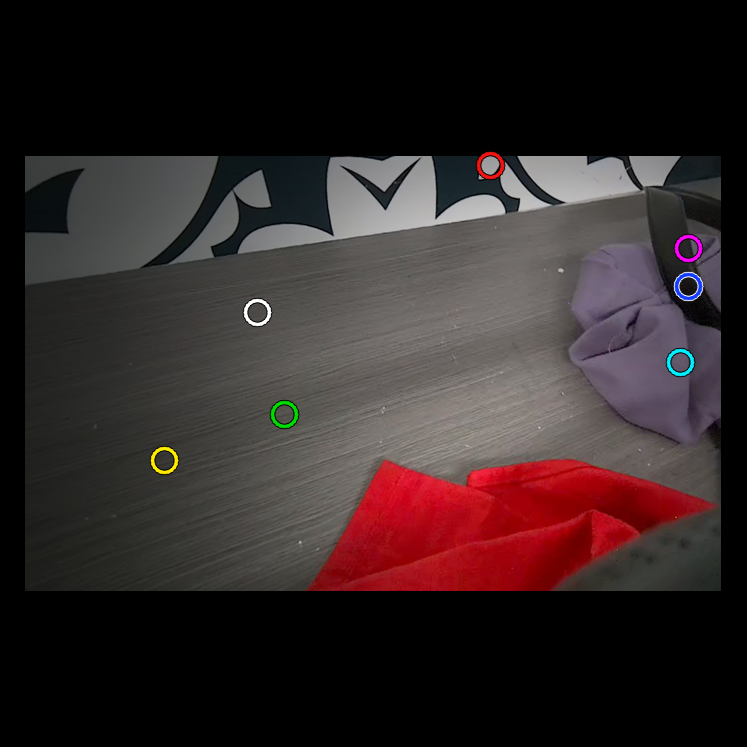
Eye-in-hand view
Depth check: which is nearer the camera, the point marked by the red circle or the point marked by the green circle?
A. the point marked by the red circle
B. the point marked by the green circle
B
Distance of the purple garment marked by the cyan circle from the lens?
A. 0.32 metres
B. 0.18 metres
A
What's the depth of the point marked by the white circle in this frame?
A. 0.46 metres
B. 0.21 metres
A
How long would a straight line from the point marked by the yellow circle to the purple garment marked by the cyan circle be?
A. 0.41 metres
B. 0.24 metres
A
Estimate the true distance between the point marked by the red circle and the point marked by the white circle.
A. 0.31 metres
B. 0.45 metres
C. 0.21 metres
A
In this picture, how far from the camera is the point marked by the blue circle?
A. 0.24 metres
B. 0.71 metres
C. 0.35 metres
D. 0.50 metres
C
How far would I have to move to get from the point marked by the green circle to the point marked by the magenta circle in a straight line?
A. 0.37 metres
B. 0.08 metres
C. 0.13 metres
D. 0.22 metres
A
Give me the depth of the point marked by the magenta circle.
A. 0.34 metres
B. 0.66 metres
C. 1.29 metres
A
